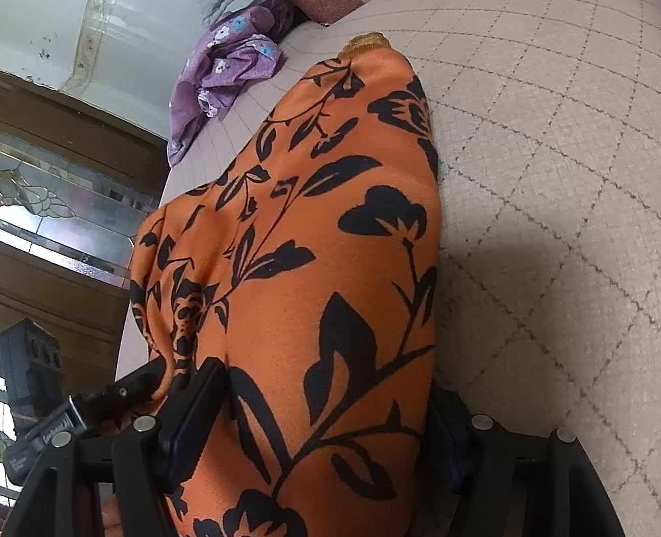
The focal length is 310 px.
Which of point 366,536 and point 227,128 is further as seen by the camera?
point 227,128

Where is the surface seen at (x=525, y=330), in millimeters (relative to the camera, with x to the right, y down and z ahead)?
(73, 22, 98)

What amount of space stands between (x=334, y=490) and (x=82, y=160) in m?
1.242

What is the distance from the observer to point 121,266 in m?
0.890

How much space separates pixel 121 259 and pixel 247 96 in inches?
30.65

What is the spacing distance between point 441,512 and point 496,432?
52 millimetres

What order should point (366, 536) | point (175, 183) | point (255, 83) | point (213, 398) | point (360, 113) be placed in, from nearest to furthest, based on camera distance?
1. point (366, 536)
2. point (213, 398)
3. point (360, 113)
4. point (255, 83)
5. point (175, 183)

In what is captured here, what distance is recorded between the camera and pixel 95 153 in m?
0.841

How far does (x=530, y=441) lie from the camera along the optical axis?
0.217 feet

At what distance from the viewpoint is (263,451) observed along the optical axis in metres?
0.085

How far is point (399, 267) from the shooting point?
9.9 cm

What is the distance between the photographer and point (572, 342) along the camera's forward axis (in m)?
0.083

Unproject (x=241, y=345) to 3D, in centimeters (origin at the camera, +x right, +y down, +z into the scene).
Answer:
(-3.0, 2.6, 10.1)

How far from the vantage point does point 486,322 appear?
11.1 cm

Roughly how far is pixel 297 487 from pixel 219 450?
0.038 m

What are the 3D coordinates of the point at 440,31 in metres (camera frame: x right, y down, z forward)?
(0.094, -0.193, 0.187)

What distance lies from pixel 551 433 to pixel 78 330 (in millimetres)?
1120

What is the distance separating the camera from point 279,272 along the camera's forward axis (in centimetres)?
10.4

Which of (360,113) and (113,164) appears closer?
(360,113)

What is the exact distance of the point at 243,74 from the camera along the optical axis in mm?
411

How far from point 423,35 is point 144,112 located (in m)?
1.176

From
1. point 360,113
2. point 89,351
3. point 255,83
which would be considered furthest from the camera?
point 89,351

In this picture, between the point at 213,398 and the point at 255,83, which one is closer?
the point at 213,398
